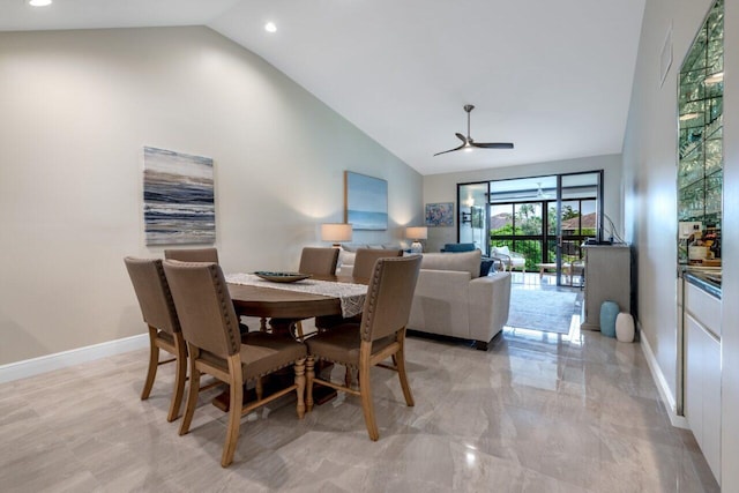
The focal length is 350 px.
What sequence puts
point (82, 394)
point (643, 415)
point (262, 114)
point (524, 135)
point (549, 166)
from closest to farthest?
1. point (643, 415)
2. point (82, 394)
3. point (262, 114)
4. point (524, 135)
5. point (549, 166)

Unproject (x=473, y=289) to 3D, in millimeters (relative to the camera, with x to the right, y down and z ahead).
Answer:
(944, 386, 3133)

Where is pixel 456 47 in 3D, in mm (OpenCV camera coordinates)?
(976, -2223, 3883)

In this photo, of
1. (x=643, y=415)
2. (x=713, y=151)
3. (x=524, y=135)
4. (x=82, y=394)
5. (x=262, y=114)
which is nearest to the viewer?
(x=713, y=151)

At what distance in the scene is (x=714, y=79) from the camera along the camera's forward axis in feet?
4.96

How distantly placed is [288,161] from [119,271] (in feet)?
8.23

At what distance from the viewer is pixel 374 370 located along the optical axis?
8.87ft

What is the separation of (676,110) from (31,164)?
447 cm

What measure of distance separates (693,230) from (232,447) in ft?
8.22

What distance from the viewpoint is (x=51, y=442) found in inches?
72.2

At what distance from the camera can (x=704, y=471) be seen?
152cm

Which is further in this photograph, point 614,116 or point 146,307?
point 614,116

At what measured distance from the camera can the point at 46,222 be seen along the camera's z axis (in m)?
2.80

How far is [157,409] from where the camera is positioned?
7.07 ft

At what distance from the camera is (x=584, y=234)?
884cm

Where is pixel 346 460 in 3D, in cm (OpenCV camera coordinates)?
(-11, 101, 163)

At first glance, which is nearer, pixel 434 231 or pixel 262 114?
pixel 262 114

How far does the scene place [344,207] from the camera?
19.4ft

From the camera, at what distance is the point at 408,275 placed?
6.39 feet

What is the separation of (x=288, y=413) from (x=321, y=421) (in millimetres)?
238

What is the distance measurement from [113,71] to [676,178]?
4.42 metres

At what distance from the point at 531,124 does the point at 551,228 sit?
4.90 m

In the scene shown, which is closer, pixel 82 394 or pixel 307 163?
pixel 82 394
